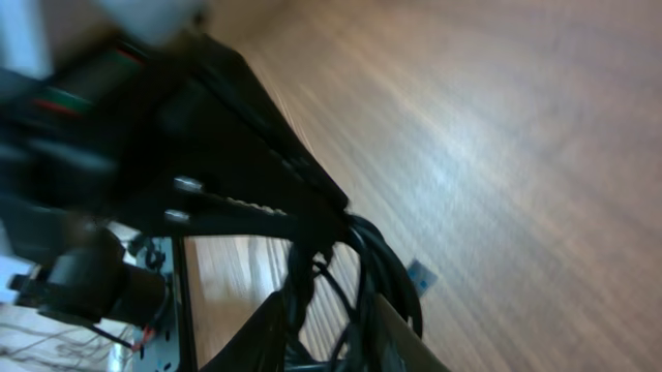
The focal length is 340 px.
For my depth test, please say which of the surface at (x=642, y=96) and the surface at (x=518, y=339) is the farther object.
a) the surface at (x=518, y=339)
b) the surface at (x=642, y=96)
b) the surface at (x=642, y=96)
For my depth test, please say which of the surface at (x=427, y=262) and the surface at (x=452, y=138) is the farther object.
a) the surface at (x=452, y=138)
b) the surface at (x=427, y=262)
a) the surface at (x=452, y=138)
For my depth test, please say which of the surface at (x=417, y=93) and the surface at (x=260, y=322) is the farther object.
a) the surface at (x=417, y=93)
b) the surface at (x=260, y=322)
a) the surface at (x=417, y=93)
How far is the surface at (x=100, y=113) from me, looking through this camera?
a) 11.8 centimetres
b) 8.1 centimetres
b) 8.1 centimetres
how far is it the surface at (x=260, y=322) to the surface at (x=642, y=96)
a) 36.2 centimetres
b) 59.5 centimetres
a) 36.2 centimetres
